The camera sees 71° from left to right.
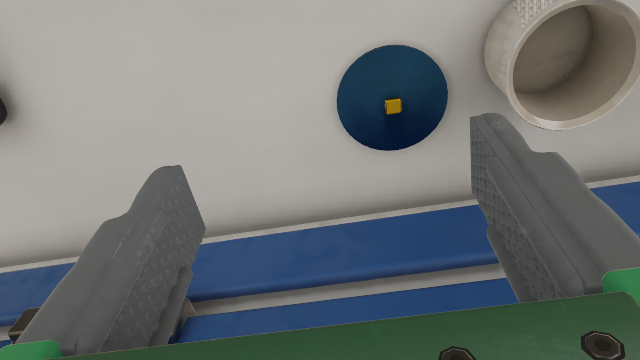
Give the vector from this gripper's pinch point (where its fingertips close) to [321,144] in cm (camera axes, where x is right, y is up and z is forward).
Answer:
(-0.1, 3.7, 32.4)

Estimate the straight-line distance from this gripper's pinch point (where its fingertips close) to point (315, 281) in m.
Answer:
0.27

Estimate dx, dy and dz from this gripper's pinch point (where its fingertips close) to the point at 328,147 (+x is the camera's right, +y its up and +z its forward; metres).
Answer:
(0.006, 0.034, 0.326)

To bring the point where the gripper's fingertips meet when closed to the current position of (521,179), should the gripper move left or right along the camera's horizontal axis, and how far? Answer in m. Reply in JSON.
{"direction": "right", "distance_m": 0.045}

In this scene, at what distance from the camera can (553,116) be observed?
39.2cm

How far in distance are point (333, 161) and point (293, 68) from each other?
0.360ft

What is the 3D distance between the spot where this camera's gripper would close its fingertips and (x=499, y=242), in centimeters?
5.9

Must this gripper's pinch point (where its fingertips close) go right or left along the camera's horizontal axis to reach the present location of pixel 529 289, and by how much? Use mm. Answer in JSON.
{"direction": "right", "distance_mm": 47}

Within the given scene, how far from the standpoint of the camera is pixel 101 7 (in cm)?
41.1

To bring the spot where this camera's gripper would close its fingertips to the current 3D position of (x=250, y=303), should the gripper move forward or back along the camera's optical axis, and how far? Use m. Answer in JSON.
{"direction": "forward", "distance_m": 0.261}

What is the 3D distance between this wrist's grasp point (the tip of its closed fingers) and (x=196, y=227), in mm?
48

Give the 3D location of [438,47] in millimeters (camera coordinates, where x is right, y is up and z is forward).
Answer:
(112, 125, 424)

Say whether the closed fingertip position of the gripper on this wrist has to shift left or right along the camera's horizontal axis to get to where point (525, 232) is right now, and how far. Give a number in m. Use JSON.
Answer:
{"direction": "right", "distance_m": 0.041}

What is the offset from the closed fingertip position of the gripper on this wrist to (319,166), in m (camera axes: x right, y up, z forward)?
(-0.003, 0.014, 0.338)

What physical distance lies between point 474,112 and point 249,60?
230 millimetres

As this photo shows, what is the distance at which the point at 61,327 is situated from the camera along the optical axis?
9.2cm

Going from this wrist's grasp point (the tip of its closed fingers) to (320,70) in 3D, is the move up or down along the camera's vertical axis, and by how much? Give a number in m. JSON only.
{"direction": "up", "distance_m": 0.105}

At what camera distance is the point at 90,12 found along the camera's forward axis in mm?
413

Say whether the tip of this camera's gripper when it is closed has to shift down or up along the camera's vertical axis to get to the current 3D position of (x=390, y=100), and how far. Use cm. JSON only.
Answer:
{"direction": "up", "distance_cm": 7.5}

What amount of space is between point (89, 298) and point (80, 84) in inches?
16.33
